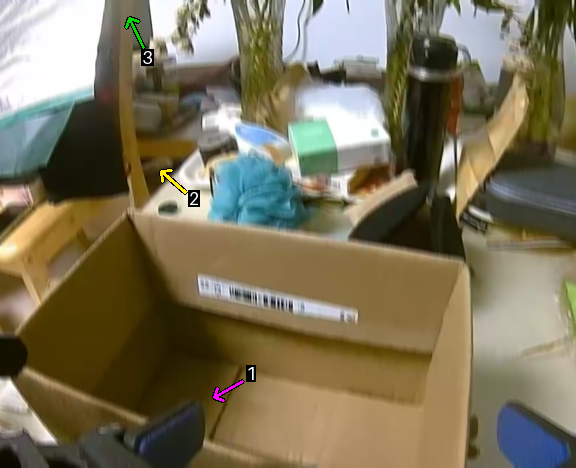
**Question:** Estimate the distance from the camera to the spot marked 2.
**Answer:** 123 centimeters

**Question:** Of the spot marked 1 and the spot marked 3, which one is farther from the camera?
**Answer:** the spot marked 3

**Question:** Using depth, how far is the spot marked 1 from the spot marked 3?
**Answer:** 80 centimeters

